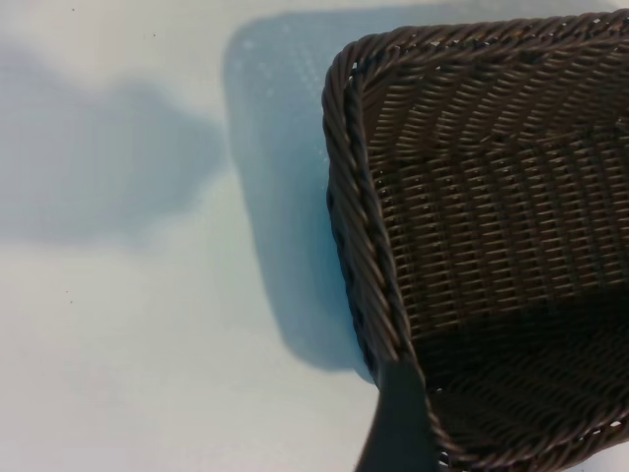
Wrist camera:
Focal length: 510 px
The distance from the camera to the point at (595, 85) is 0.322 metres.
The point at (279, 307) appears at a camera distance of 0.318 metres.
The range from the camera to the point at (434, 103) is 0.295 metres.
